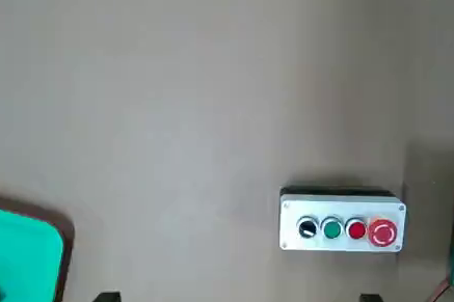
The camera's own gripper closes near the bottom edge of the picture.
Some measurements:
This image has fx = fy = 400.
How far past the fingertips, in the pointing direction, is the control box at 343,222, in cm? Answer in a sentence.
For the fingertips to be even with the control box at 343,222, the arm must advance 38.9 centimetres.

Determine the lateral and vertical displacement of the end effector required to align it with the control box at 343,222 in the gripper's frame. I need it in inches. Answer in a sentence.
It's 4.3 inches to the right and 2.8 inches down in the gripper's frame.

